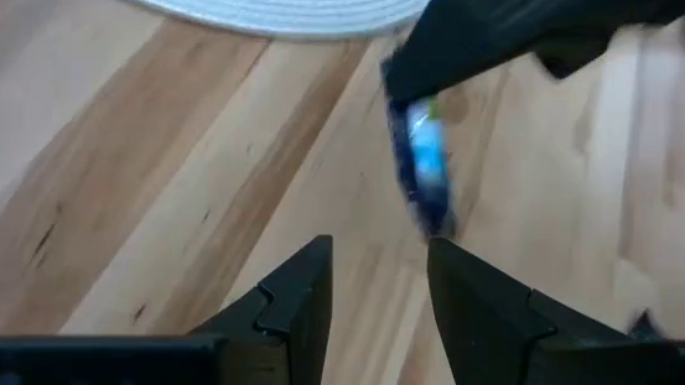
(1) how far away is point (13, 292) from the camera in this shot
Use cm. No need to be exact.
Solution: 14cm
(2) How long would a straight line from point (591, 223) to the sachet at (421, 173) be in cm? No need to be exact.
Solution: 20cm
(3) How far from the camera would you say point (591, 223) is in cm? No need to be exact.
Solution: 27cm
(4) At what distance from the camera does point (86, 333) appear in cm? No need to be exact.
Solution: 14cm
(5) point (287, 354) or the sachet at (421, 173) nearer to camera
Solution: point (287, 354)
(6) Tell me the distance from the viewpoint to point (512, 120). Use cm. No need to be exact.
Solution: 27cm
